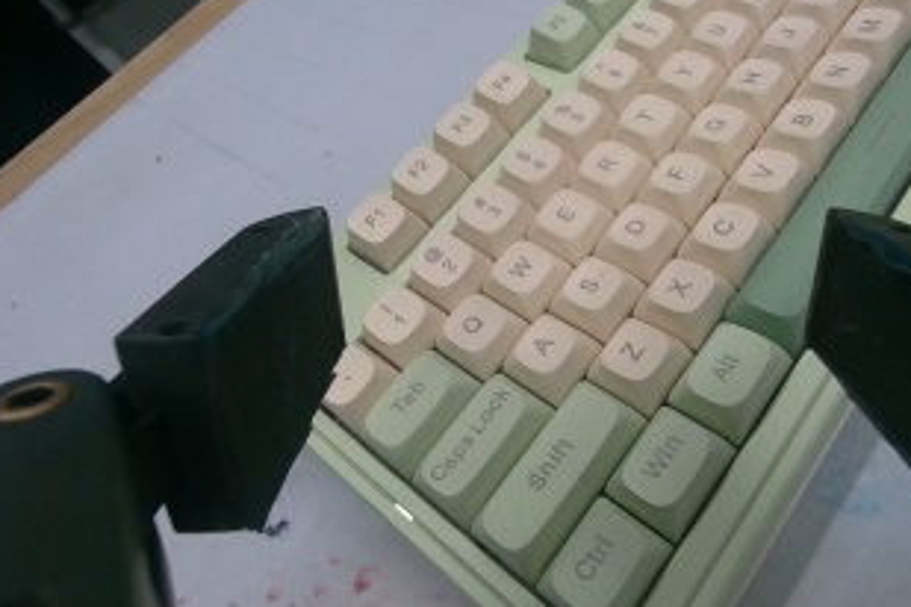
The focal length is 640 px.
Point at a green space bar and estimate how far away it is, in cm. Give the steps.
Location: (880, 157)
Edge pixels: (844, 142), (906, 182)
Size in pixels = √((906 - 844)² + (182 - 142)²) = 74 px
True size ≈ 1.7 cm
Distance from the camera = focal length × true size / size in pixels = 640 × 1.7 / 74 = 14.7 cm
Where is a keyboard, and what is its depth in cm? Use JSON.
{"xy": [579, 422], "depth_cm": 13.6}
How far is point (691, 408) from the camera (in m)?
0.134
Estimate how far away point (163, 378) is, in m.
0.068
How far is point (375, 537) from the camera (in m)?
0.168
